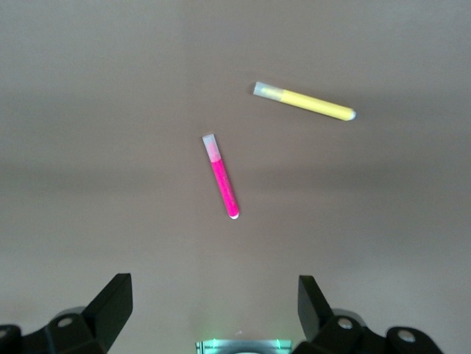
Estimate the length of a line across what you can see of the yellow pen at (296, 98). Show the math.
Physical size: about 13.2 cm
Opposite edges: (255, 87), (355, 116)
Apparent size = sqrt((355 - 255)^2 + (116 - 87)^2) = 104 px
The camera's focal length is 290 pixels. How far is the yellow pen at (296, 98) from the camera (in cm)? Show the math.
Depth = focal length * physical size / apparent size = 290 * 13.2 / 104 = 36.8 cm
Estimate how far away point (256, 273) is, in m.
0.490
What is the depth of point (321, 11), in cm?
31.6
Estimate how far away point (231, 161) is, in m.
0.397
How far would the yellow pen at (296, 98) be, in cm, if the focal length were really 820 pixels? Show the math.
Depth = focal length * physical size / apparent size = 820 * 13.2 / 104 = 104.1 cm
